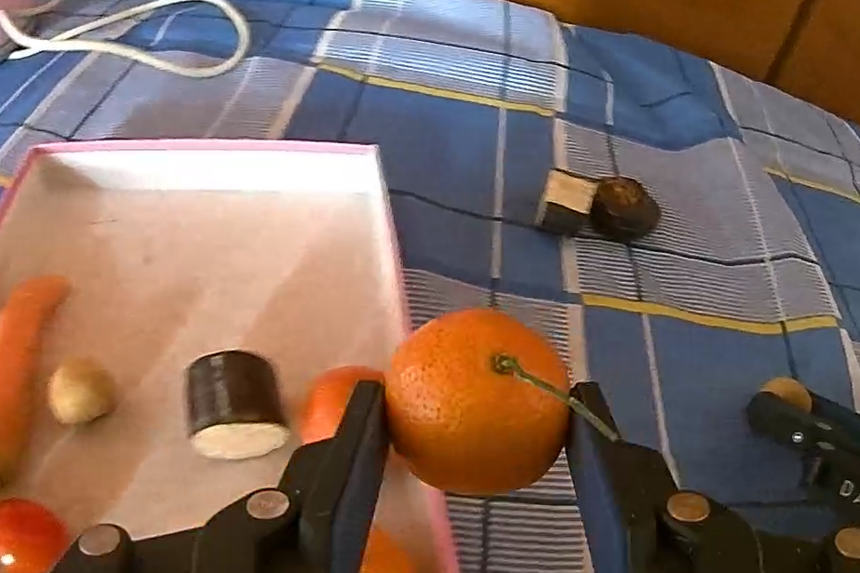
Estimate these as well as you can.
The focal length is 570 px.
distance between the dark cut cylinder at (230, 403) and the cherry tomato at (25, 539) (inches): 3.5
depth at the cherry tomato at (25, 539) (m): 0.121
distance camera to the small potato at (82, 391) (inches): 6.4
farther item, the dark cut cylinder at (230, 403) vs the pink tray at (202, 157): pink tray
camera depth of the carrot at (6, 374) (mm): 154
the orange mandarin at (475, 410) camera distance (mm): 101
